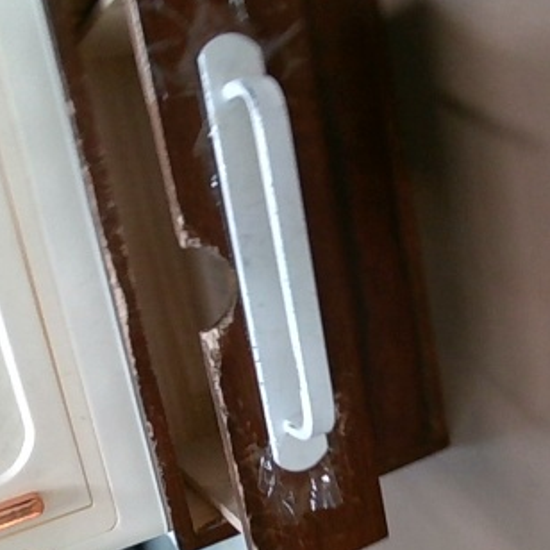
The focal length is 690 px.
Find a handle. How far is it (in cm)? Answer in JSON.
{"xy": [274, 265], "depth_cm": 32.2}
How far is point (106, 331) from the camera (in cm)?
41.0
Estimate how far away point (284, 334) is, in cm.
32.9
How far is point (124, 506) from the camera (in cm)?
42.9
